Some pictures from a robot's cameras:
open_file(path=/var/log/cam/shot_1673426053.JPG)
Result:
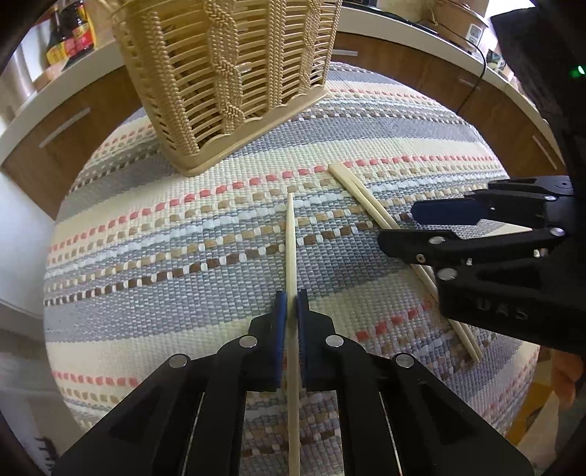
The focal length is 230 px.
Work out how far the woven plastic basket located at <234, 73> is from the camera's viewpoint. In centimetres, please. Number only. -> 11.4
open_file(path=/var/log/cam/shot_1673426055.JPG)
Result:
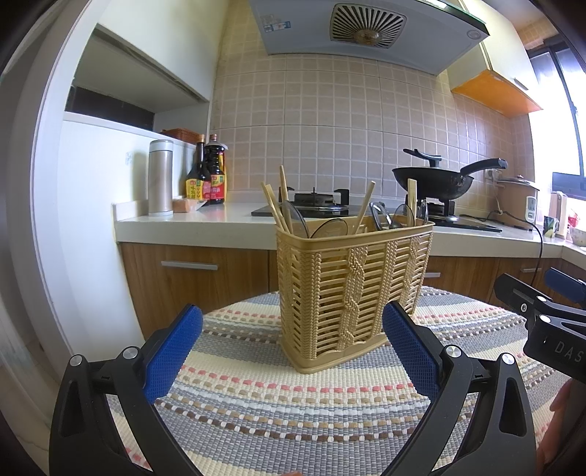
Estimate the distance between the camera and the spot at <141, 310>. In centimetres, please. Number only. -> 49.4
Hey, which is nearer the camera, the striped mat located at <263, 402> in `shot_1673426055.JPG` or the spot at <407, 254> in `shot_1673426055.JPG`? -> striped mat located at <263, 402> in `shot_1673426055.JPG`
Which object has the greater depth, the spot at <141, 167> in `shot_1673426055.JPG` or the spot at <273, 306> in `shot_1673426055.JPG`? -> spot at <141, 167> in `shot_1673426055.JPG`
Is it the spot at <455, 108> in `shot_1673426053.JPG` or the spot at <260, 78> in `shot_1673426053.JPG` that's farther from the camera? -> spot at <455, 108> in `shot_1673426053.JPG`
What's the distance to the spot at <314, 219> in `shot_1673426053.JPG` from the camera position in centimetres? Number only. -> 15.1
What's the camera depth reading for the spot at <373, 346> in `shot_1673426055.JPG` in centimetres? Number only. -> 23.1
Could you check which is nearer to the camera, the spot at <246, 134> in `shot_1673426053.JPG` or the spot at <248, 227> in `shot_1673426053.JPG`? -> spot at <248, 227> in `shot_1673426053.JPG`
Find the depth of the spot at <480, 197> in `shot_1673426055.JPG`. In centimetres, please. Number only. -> 88.8
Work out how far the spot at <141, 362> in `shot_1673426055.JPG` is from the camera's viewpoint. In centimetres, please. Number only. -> 5.9
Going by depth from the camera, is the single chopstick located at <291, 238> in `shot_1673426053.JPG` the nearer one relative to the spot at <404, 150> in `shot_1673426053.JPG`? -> yes
